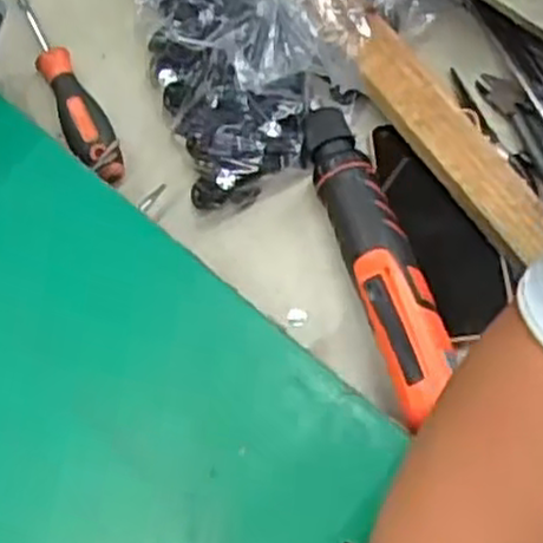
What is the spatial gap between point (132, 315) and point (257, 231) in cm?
13.7

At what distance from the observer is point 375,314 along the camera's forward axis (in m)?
0.519

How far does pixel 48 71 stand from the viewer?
24.13 inches

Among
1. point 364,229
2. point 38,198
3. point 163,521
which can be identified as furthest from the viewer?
point 364,229

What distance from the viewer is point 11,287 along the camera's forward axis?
48.7 cm

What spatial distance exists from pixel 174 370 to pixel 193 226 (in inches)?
5.82

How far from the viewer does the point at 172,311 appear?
48.8 cm

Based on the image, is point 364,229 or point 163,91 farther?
point 163,91

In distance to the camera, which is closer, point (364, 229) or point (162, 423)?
point (162, 423)

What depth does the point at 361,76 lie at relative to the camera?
1.928 feet

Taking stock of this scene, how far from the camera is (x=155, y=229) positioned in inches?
19.89

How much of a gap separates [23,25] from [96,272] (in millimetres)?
237

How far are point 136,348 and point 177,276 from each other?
4.7 centimetres

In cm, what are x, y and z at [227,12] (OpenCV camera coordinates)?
(-3.0, -17.7, 59.7)

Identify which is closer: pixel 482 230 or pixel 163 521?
pixel 163 521

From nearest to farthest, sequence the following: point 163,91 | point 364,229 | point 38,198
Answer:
point 38,198
point 364,229
point 163,91

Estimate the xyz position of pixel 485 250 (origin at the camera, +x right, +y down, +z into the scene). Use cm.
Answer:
(13.9, -1.4, 58.0)

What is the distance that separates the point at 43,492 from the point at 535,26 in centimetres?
41.1

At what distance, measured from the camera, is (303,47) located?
0.571m

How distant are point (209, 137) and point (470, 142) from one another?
0.562 feet

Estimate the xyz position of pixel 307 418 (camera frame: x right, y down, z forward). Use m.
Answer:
(0.019, 0.078, 0.476)

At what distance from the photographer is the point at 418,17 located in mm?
638

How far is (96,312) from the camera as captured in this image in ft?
1.589
